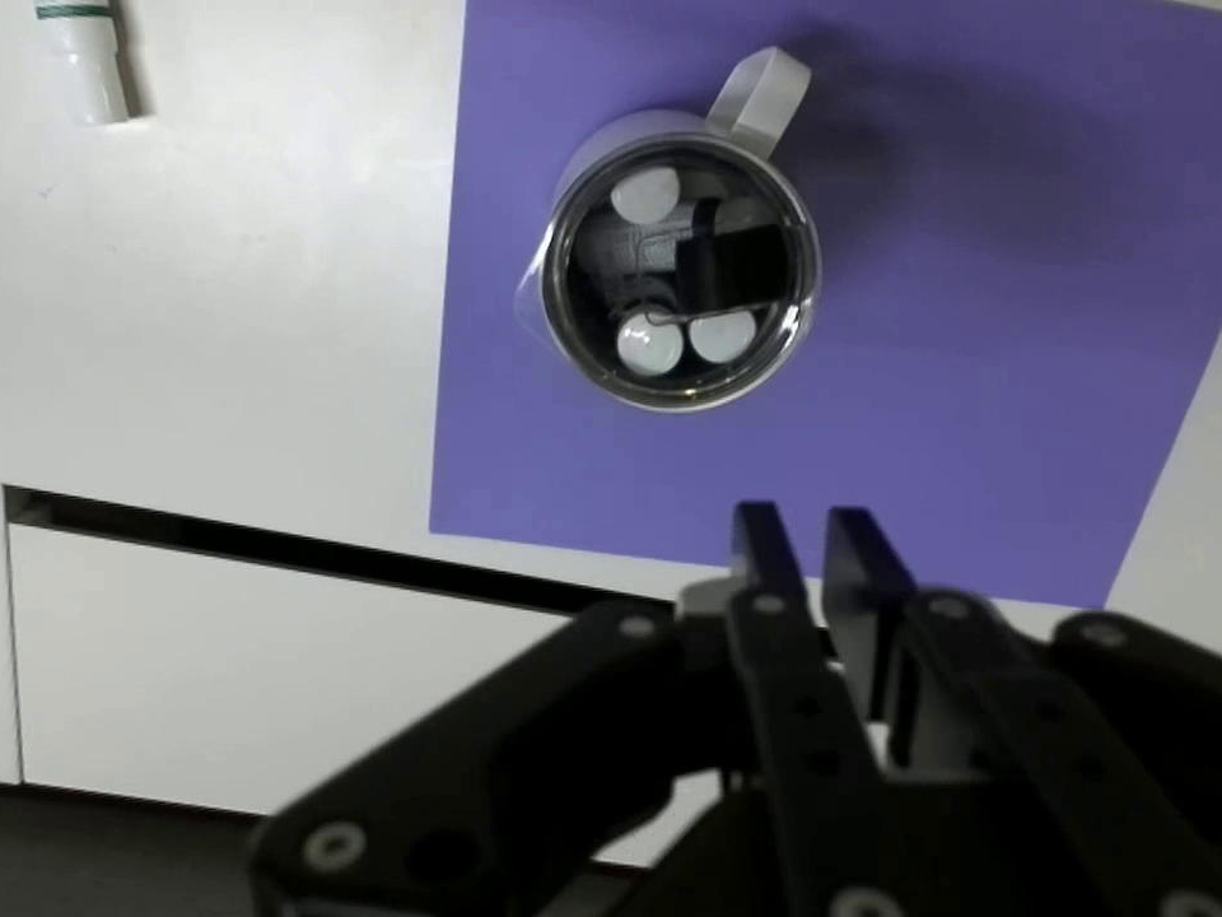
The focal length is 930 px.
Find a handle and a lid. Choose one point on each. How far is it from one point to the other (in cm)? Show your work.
Handle: at (763, 99), depth ≈ 27.8 cm
Lid: at (635, 263), depth ≈ 29.3 cm
Difference in the image plane ≈ 5.9 cm
Depth difference = 29.3 - 27.8 = 1.5 cm
Total distance = √(difference in the image plane² + depth difference²) = √(5.9² + 1.5²) = 6.1 cm
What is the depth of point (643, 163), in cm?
27.1
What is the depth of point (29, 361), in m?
0.388
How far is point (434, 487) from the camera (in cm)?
41.8
